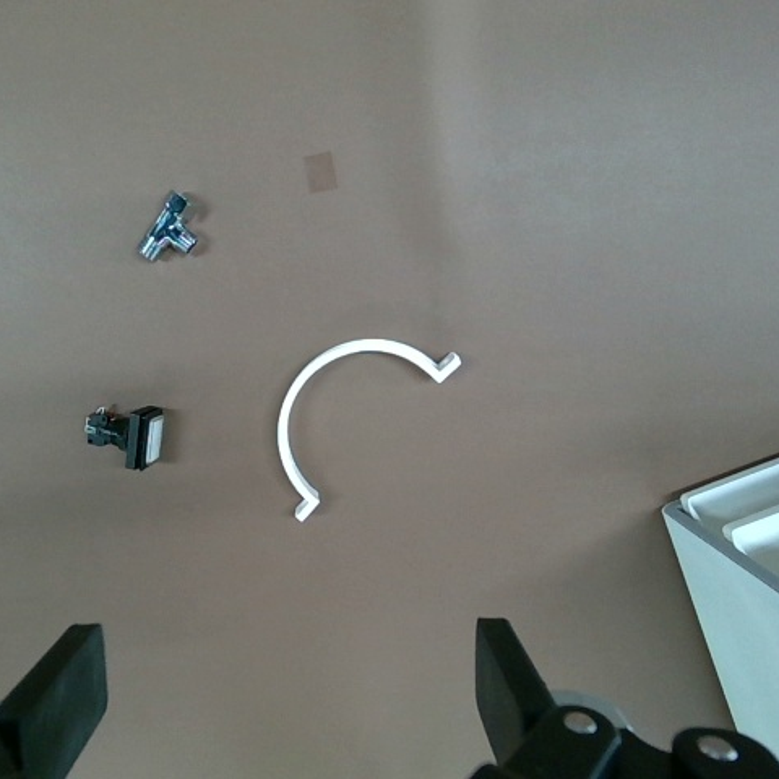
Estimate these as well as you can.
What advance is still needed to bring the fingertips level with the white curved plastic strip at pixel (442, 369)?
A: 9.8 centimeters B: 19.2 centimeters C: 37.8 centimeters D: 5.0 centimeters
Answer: C
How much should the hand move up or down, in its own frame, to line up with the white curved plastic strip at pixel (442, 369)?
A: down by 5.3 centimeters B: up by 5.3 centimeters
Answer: B
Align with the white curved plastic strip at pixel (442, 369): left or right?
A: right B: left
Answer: A
